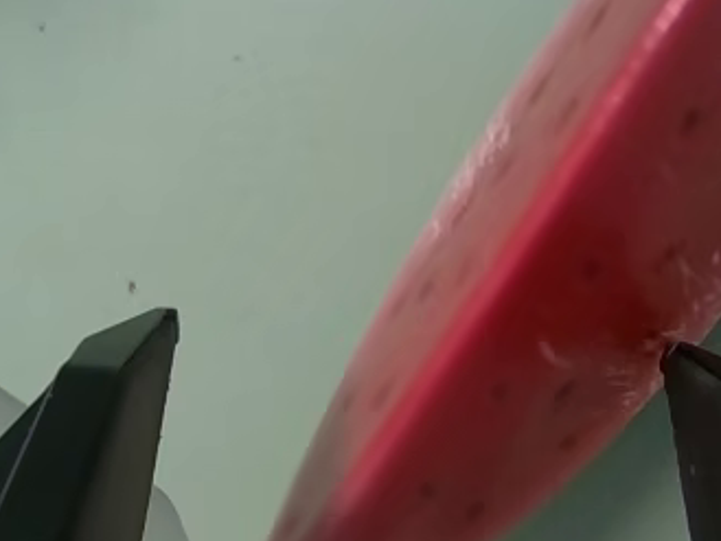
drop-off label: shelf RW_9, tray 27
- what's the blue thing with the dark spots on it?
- it's red, not blue, and looks like a watermelon slice
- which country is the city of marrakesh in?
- morocco
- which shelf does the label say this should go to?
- the label says it goes to shelf RW_9.
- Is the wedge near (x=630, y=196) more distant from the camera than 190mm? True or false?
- False
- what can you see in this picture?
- a red speckled wedge like a watermelon slice, dark gripper tips, a pale surface
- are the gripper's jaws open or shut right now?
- they're open, with a wide gap between them.
